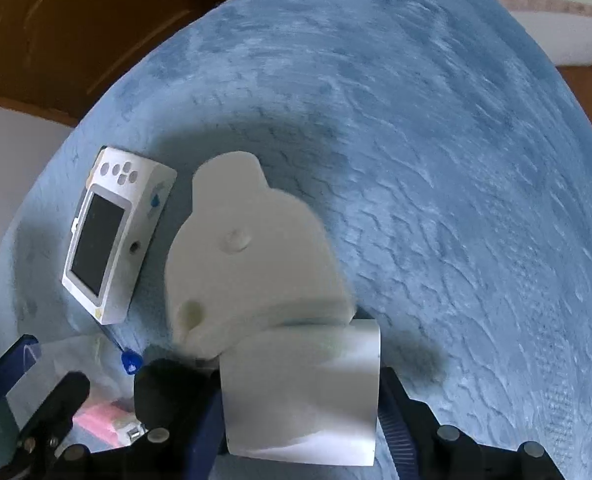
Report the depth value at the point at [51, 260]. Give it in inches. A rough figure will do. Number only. 7
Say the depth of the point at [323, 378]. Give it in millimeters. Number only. 88
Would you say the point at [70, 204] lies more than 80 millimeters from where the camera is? Yes
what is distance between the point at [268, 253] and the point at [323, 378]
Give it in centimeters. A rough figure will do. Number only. 4
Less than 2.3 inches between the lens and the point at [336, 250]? No
